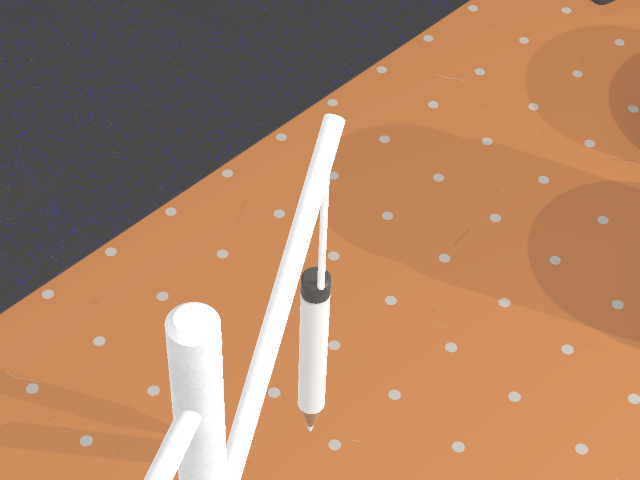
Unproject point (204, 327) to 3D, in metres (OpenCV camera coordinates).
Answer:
(-0.025, 0.019, 0.310)

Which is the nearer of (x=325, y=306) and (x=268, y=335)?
(x=268, y=335)

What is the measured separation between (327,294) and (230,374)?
0.433 ft

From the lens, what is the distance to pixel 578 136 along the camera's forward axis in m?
0.70

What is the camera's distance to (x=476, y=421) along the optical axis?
58.6cm

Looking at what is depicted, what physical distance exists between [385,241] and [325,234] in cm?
19.9

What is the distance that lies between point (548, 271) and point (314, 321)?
0.613 feet

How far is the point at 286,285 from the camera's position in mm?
408

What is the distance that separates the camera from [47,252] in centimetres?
156.3

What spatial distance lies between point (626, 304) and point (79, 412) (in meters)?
0.24

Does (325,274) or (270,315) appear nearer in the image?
(270,315)

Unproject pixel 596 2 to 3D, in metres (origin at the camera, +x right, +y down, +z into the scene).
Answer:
(0.150, -0.129, 0.766)

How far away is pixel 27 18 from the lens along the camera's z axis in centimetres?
182.1

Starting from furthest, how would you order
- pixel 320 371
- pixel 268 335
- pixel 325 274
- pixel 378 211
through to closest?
pixel 378 211 > pixel 320 371 > pixel 325 274 > pixel 268 335

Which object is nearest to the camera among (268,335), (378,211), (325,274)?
(268,335)

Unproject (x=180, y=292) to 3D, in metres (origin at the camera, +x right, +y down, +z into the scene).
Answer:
(-0.062, 0.023, 0.627)

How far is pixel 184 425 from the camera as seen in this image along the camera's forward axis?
32.5 centimetres

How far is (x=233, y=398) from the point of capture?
59.1cm

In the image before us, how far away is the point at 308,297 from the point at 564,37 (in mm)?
326

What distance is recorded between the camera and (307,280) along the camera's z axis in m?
0.48

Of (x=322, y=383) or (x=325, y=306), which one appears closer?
(x=325, y=306)

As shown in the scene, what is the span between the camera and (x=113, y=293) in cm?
62.6

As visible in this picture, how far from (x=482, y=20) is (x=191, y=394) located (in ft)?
1.55
